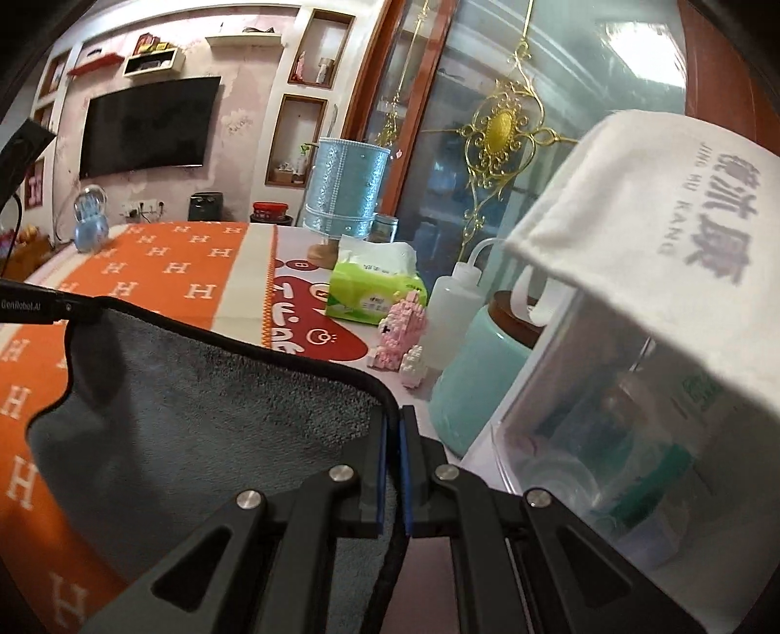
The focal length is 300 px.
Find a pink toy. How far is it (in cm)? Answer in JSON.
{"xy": [402, 328], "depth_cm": 30.1}
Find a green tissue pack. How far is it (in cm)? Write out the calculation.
Position in the image: (372, 276)
Opposite edges: (331, 277), (424, 287)
Apparent size = √((424 - 331)² + (287 - 277)²) = 94 px
True size ≈ 13.0 cm
Depth = focal length × true size / apparent size = 300 × 13.0 / 94 = 41.5 cm
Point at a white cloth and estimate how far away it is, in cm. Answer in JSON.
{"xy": [627, 229], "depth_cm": 5.8}
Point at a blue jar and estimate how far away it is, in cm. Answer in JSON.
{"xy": [472, 386], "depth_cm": 23.4}
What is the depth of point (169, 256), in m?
0.45
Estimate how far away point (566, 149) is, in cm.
27.1
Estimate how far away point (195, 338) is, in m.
0.16
